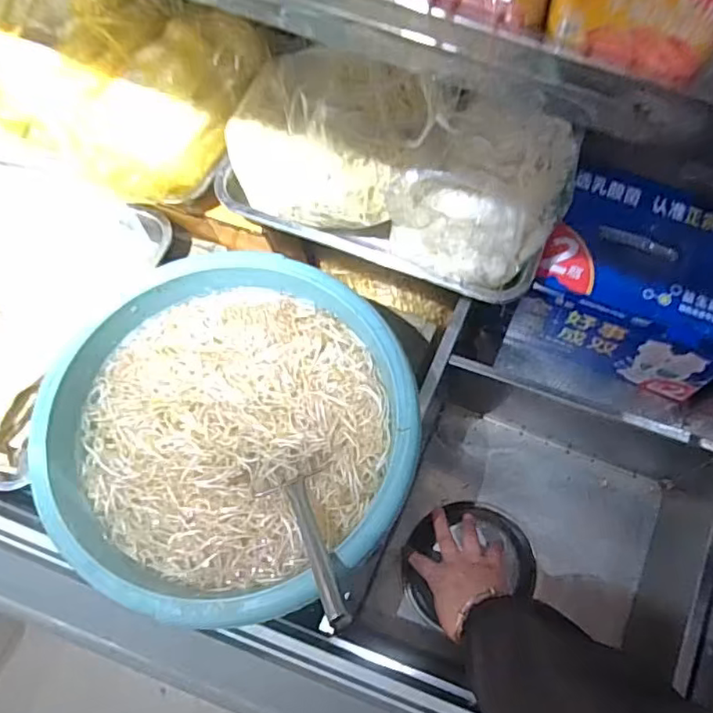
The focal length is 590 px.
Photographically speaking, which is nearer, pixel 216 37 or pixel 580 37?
pixel 580 37

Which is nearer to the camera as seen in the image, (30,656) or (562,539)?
(562,539)

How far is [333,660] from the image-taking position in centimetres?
57.4

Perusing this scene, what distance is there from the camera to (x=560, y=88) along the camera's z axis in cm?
61.3

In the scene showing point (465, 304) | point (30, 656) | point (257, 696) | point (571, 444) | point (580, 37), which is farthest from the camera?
point (30, 656)

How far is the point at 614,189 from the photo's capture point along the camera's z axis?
0.752 meters

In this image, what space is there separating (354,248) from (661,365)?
0.447 metres

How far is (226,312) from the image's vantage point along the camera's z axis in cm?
69.7

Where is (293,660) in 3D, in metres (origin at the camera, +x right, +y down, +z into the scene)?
(-0.060, 0.301, 0.566)

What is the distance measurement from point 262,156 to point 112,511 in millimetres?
428

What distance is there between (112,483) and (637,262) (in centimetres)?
65.7

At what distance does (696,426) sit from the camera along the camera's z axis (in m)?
0.797

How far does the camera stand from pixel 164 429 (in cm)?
65.9

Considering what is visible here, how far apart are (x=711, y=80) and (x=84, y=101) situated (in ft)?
2.193

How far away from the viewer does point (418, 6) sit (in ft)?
1.191

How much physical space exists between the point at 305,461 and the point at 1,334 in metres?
0.483

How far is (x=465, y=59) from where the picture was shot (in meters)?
0.376

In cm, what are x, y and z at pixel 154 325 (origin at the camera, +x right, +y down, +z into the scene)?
(-21.7, -2.9, 70.1)

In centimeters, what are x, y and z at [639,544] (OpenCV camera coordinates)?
(39.9, 26.6, 75.9)

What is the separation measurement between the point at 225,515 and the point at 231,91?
1.636ft

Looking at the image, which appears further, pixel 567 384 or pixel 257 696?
pixel 567 384

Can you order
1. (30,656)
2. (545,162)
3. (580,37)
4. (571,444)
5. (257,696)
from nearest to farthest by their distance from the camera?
(580,37)
(257,696)
(545,162)
(571,444)
(30,656)

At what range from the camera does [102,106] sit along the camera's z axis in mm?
773
